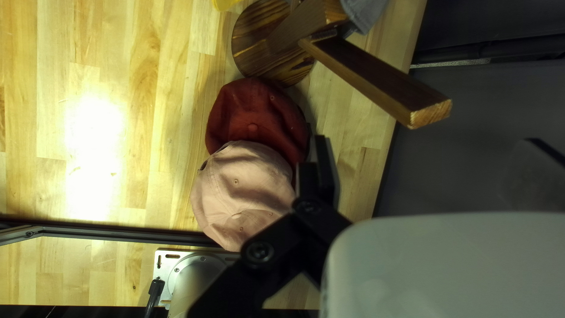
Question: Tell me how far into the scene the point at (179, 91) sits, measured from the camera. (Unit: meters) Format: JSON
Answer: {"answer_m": 0.567}

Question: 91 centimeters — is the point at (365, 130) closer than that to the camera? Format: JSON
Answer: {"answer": true}

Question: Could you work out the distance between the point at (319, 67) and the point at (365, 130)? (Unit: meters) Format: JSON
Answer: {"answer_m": 0.165}

